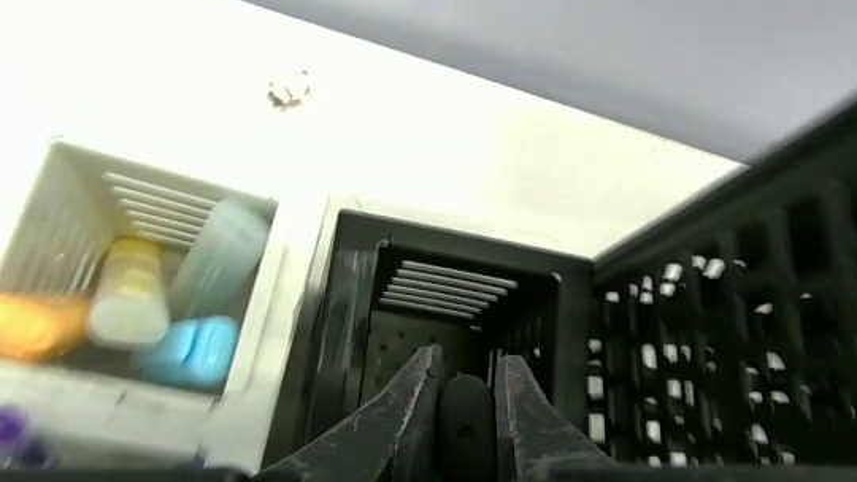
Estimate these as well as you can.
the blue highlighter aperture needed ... 1.2 in.
